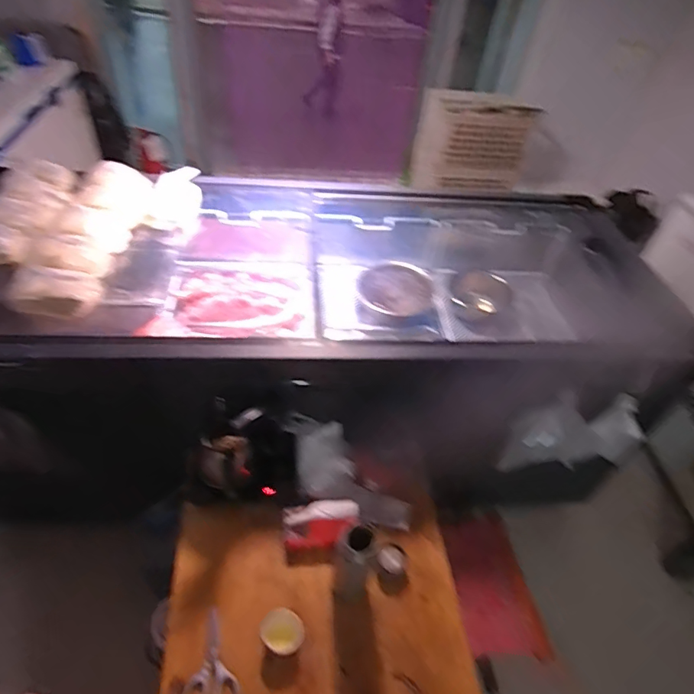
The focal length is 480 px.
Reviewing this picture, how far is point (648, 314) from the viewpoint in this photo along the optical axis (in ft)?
5.627

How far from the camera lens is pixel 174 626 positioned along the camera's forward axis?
0.979 m

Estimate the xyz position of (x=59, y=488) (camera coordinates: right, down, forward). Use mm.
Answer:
(-732, 361, 1226)

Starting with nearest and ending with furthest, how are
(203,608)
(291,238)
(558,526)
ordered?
(203,608), (291,238), (558,526)

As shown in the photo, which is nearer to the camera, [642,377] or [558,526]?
[642,377]

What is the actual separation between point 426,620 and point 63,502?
945 millimetres

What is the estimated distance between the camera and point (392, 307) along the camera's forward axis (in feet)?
5.343

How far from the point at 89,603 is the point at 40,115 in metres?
1.816

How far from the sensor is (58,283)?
3.422 ft

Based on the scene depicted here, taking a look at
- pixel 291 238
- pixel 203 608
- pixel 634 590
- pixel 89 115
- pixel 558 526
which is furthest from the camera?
pixel 89 115

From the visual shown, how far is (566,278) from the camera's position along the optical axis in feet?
5.931

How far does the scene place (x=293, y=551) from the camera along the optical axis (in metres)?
1.060

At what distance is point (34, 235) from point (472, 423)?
1204mm

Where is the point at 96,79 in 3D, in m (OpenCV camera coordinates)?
(-1.157, -1.238, 2.223)

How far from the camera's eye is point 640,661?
5.518 ft

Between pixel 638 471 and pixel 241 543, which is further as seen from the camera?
pixel 638 471

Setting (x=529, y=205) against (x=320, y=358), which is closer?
(x=320, y=358)

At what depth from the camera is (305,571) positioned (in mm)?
1035

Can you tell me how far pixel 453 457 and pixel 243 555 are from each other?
1.991ft

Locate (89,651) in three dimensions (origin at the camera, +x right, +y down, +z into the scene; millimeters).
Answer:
(-629, 745, 1177)

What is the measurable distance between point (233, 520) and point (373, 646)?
407mm

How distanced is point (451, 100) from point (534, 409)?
6.532ft

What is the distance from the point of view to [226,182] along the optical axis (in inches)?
62.16
